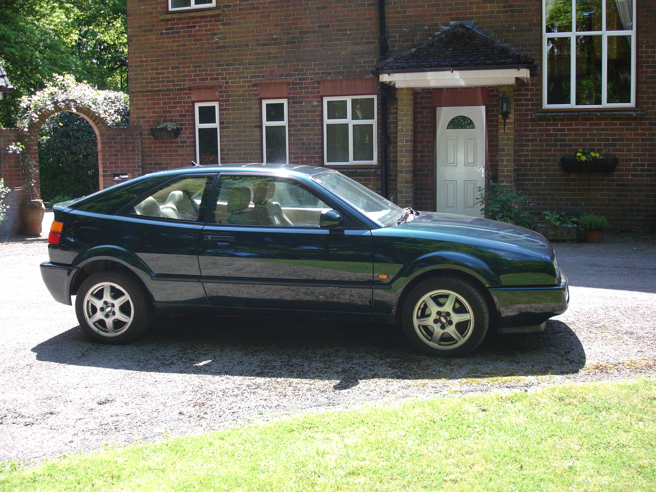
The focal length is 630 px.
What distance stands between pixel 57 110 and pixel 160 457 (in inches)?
517

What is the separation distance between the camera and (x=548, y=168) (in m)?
12.8

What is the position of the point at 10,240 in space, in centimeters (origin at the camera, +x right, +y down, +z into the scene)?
(-698, -11, 1377)

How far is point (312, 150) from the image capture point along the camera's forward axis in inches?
555

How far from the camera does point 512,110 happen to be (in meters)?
12.6

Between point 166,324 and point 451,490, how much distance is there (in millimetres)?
4026

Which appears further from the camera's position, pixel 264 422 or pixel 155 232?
pixel 155 232

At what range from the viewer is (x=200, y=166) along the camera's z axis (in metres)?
5.95

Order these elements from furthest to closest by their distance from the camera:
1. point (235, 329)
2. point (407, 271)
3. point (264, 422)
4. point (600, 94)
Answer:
point (600, 94)
point (235, 329)
point (407, 271)
point (264, 422)

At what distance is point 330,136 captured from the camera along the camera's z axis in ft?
46.0

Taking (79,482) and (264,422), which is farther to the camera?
(264,422)

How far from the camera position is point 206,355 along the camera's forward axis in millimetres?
5234

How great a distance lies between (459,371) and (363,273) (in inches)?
41.6

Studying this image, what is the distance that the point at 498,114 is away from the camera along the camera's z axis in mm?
12812

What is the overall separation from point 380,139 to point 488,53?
2.89m

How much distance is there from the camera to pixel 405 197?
12953 mm

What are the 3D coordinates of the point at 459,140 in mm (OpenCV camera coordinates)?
(2796, -2230, 13273)

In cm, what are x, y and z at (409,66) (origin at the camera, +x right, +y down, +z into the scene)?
(153, -338, 1179)

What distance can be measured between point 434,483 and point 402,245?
2306mm

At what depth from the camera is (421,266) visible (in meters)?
4.91

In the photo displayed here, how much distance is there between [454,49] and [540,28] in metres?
1.97

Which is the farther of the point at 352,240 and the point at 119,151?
the point at 119,151

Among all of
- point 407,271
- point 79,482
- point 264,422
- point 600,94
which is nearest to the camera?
point 79,482
